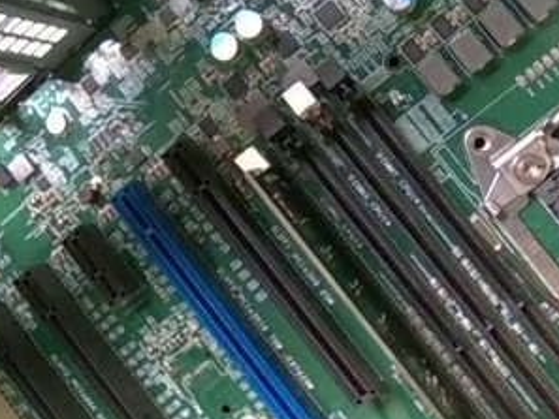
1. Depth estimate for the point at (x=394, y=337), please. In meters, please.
0.206 m
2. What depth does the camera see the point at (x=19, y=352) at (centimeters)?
22.8 cm
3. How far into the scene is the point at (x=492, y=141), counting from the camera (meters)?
0.202 m
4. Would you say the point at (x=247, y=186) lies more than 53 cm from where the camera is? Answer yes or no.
No
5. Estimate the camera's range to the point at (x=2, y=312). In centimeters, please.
23.2 cm
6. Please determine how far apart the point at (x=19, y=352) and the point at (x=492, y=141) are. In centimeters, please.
15.3 cm
